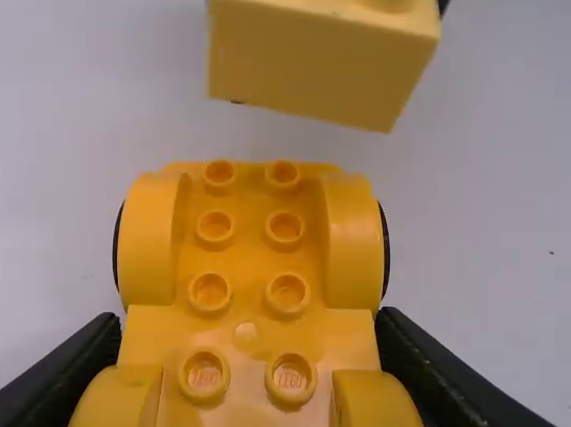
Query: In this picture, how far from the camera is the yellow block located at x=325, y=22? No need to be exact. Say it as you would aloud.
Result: two inches
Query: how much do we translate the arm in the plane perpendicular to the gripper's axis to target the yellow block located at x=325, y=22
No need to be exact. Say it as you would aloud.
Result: zero inches right, three inches up
